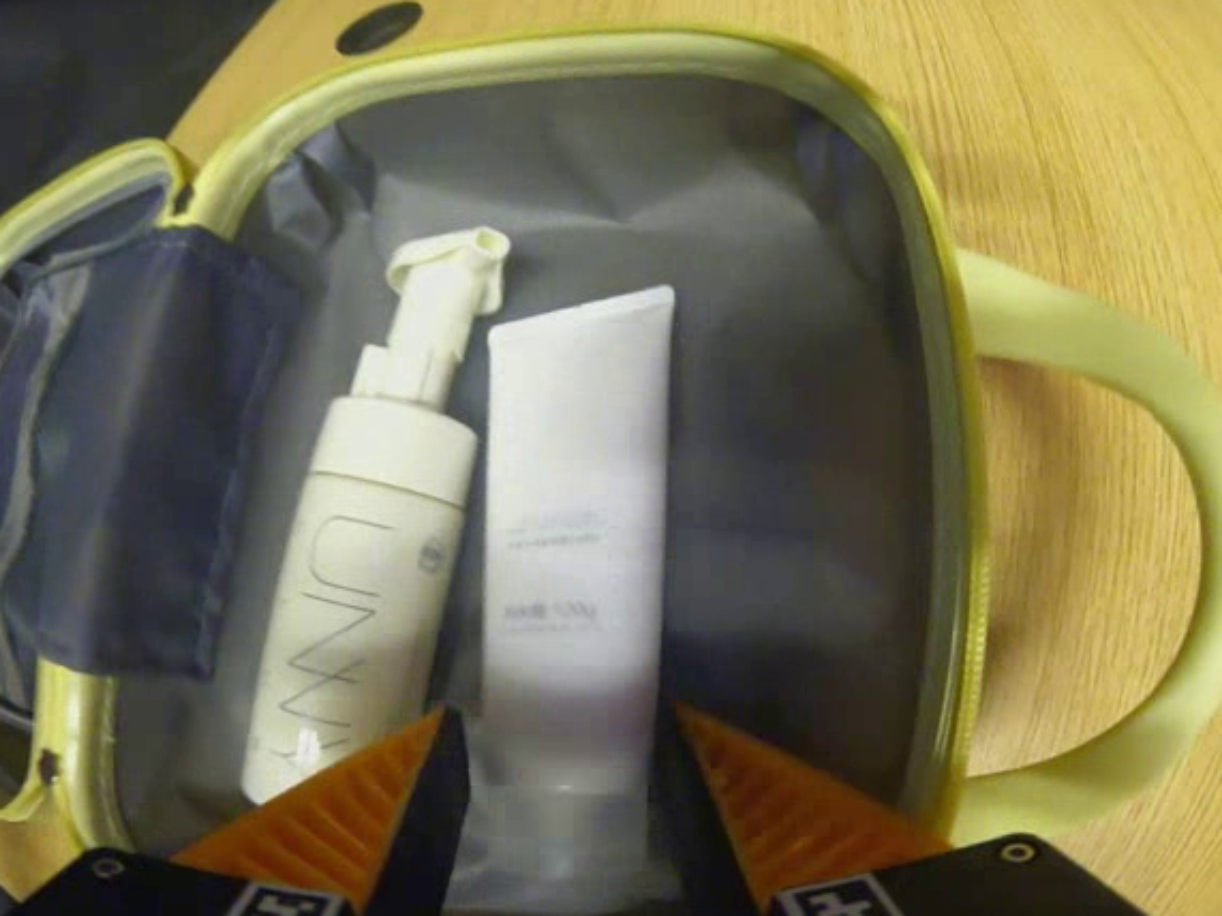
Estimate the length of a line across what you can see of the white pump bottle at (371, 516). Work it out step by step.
Real span ≈ 4.3 cm
Opposite edges: (300, 501), (463, 536)
Span in pixels = √((463 − 300)² + (536 − 501)²) = 167 px
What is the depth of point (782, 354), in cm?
17.3
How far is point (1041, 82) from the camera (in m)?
0.190
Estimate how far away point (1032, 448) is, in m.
0.156
